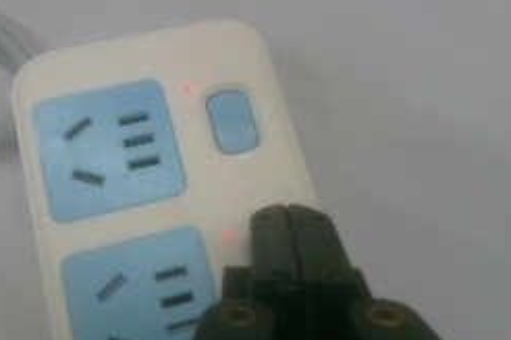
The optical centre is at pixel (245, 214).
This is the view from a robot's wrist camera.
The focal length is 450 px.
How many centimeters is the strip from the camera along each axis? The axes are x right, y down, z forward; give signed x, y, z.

(-2.6, -0.1, 11.2)

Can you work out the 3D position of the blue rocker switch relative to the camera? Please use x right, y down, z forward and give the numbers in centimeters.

(-0.3, -2.5, 12.0)

